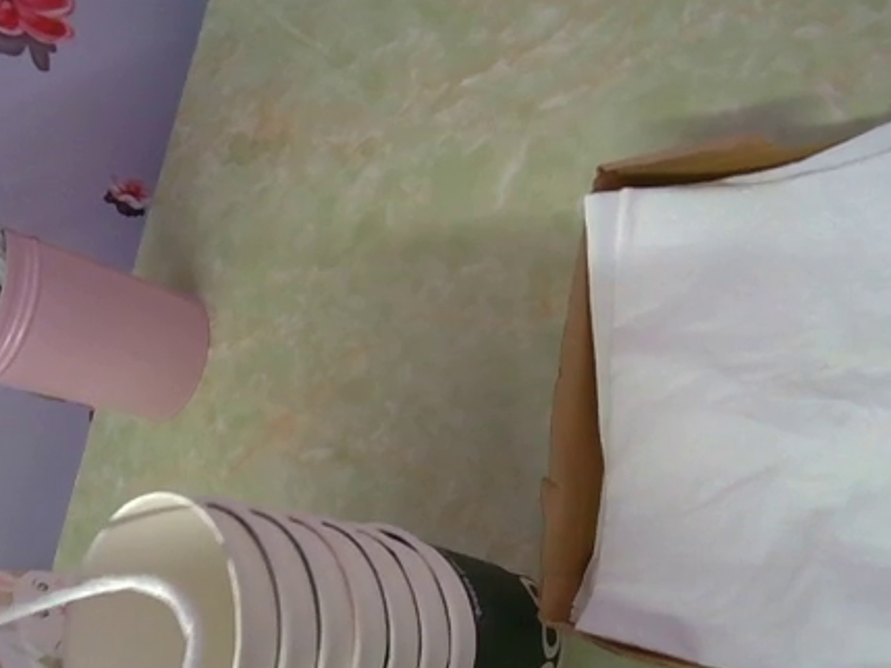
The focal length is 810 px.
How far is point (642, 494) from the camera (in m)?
0.337
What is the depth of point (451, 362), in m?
0.462
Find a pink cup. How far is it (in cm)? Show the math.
Pixel: (90, 335)
Edges: (70, 399), (115, 270)
Size in pixels = √((115 - 70)² + (399 - 270)²) = 137 px
Actual size ≈ 9.8 cm
Depth = focal length · actual size / size in pixels = 810 · 9.8 / 137 = 57.9 cm
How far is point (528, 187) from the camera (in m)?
0.450
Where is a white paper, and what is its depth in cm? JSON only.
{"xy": [831, 345], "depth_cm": 30.1}
